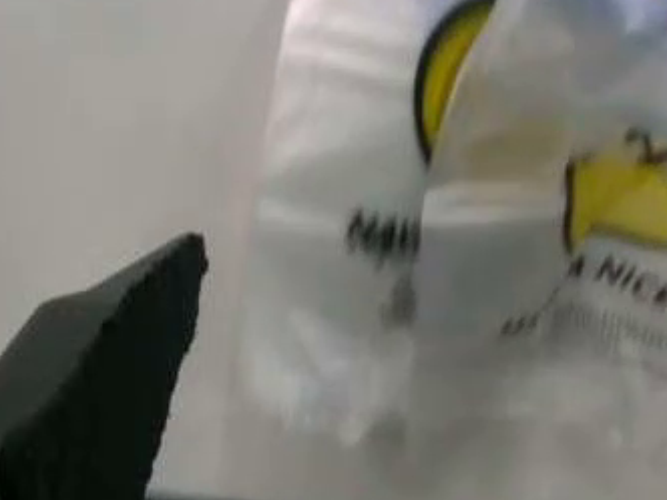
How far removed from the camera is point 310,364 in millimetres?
442

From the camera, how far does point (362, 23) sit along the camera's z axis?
1.295 feet

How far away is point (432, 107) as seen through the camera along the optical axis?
0.41 meters

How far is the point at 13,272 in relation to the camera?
1.568 ft

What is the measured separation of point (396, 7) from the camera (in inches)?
15.53

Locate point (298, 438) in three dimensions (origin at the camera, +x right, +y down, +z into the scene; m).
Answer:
(-0.029, 0.122, 0.564)

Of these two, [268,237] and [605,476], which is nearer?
[268,237]

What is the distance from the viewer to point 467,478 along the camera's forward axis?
2.010ft

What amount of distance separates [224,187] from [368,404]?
155mm

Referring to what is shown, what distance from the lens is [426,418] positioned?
19.12 inches

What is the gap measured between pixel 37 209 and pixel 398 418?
27.5cm

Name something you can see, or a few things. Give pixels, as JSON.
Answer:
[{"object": "bag", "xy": [553, 179]}]

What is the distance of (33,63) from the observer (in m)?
0.43

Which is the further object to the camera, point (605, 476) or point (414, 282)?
point (605, 476)

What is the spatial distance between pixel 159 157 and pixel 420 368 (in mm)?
214

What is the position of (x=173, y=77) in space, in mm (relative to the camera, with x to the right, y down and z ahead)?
(-104, -85, 444)

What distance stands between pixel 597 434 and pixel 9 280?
20.37 inches
